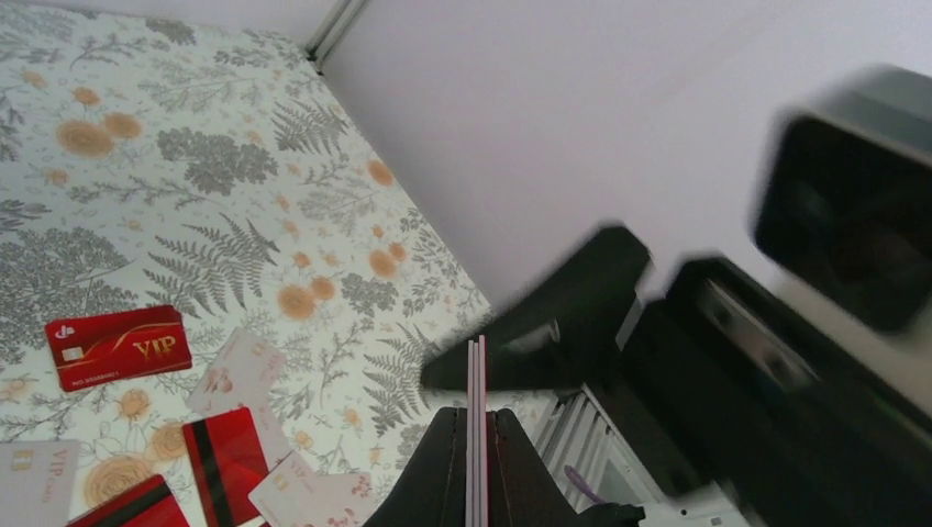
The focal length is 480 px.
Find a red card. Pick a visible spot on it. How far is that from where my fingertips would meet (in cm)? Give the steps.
Where the fingertips would meet: pixel (477, 434), depth ≈ 9.5 cm
Red card: pixel (128, 345), depth ≈ 36.6 cm
Ahead = object depth - fingertip depth = 36.6 - 9.5 = 27.1 cm
Right of the fingertips ≈ -26.6 cm
Down from the fingertips ≈ 3.0 cm
Distance = √(ahead² + right² + down²) = √(27.1² + (-26.6)² + 3.0²) = 38.1 cm
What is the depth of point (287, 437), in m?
0.42
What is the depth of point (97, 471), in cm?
31.6
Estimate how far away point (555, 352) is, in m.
0.16
